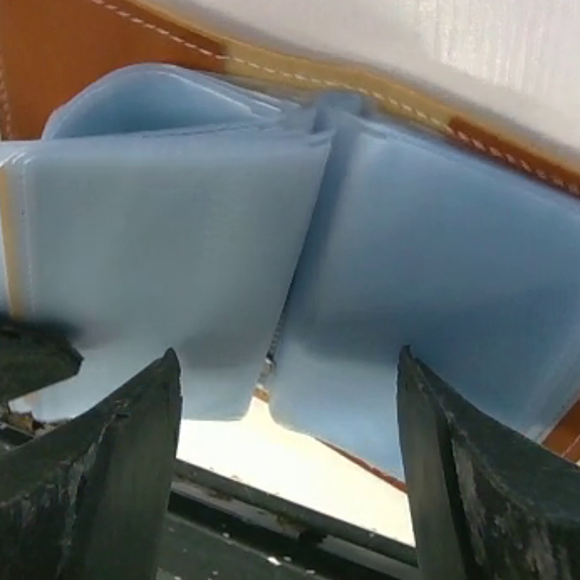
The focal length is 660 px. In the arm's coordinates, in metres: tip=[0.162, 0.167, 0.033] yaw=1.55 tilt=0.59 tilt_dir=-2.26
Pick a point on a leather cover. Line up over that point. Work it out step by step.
Leather cover: pixel (62, 27)
Where the gripper would land: (301, 358)
Error right in the picture ≈ -0.051 m
Error up in the picture ≈ 0.071 m
Picture right, in the arm's axes = (cos(yaw), sin(yaw)) = (cos(1.55), sin(1.55)) = (0.021, 1.000)
Picture up, in the arm's axes = (-sin(yaw), cos(yaw)) = (-1.000, 0.021)
Move = error right × picture right + error up × picture up = -0.051 × (0.021, 1.000) + 0.071 × (-1.000, 0.021) = (-0.072, -0.050) m
Goal = tip + move = (0.162, 0.167) + (-0.072, -0.050) = (0.090, 0.117) m
Length of the move = √((-0.072)² + (-0.050)²) = 0.088 m
Already lined up (within 0.02 m)? 0.088 ≥ 0.02, so no
